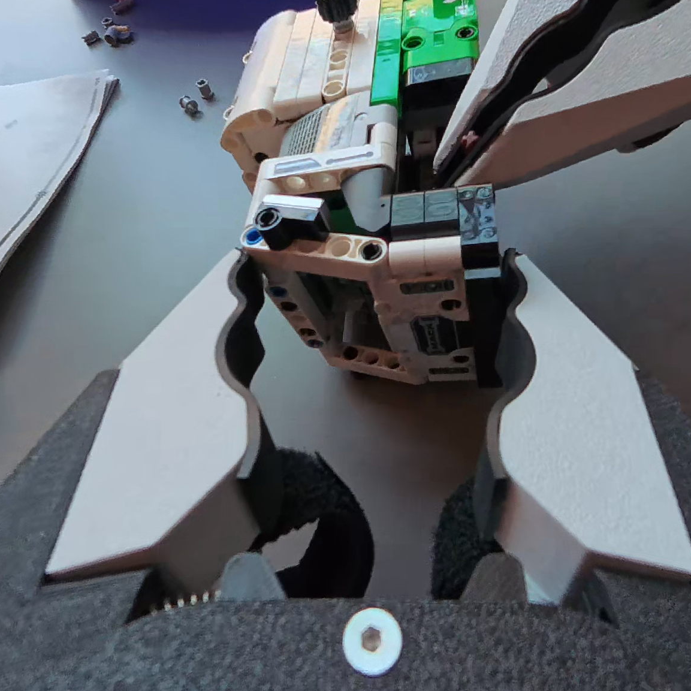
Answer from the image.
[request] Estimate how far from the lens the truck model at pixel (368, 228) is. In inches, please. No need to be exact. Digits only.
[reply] 4
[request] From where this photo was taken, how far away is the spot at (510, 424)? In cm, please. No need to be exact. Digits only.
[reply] 8
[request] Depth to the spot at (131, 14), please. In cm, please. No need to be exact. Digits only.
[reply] 32
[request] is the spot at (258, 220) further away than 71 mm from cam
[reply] Yes.
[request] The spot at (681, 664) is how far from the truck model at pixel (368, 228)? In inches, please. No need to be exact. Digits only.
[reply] 4
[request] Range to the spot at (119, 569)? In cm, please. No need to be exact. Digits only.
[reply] 7
